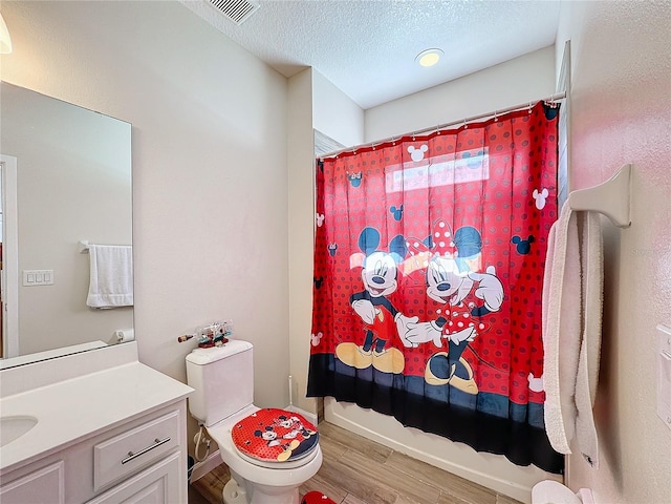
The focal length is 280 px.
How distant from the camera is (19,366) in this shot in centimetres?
109

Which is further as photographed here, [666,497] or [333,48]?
[333,48]

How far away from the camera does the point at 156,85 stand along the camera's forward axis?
151 centimetres

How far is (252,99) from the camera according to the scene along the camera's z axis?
2002mm

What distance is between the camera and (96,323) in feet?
4.25

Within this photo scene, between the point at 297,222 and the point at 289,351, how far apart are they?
106 centimetres

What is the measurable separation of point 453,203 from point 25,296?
204 cm

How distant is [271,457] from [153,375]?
642 mm

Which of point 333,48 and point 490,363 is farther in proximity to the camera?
point 333,48

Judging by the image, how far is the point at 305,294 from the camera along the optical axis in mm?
2197

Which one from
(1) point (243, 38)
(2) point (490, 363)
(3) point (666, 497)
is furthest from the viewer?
(1) point (243, 38)

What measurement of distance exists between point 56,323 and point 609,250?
198 centimetres

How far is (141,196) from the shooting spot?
144 centimetres

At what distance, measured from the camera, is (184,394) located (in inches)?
43.6

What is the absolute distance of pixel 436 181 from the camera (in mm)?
1654

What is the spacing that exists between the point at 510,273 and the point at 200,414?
179cm

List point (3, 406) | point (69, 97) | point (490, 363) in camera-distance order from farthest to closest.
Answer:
point (490, 363) → point (69, 97) → point (3, 406)

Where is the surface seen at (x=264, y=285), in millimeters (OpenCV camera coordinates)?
(-530, 247, 2074)

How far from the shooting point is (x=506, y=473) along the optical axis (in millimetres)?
1523

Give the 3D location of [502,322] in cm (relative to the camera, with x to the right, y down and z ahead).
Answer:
(89, 38, 148)

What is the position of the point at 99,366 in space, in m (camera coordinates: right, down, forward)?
(-1.10, 0.53, 1.29)

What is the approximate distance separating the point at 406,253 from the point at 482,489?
139 centimetres

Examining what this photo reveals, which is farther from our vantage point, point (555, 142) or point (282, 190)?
point (282, 190)
